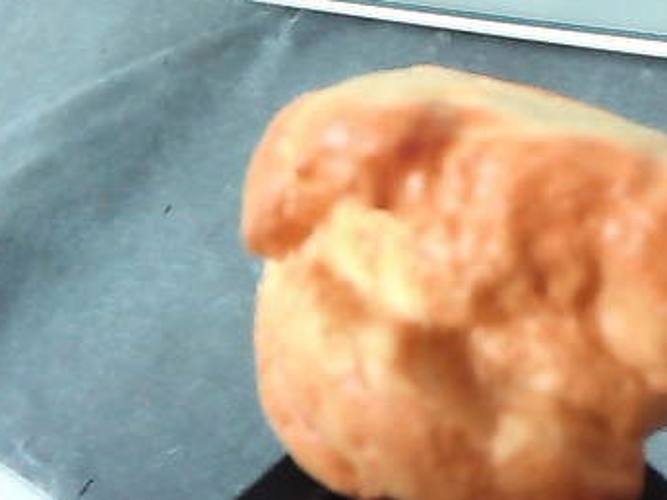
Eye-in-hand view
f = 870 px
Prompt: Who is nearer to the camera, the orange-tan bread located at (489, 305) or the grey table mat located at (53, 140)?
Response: orange-tan bread

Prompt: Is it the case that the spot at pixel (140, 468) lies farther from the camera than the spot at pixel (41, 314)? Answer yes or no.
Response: No

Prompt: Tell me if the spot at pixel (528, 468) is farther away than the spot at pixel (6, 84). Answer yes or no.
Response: No

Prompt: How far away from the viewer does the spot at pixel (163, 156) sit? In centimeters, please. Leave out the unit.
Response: 55.5

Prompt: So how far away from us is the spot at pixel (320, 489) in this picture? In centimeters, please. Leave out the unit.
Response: 9.5

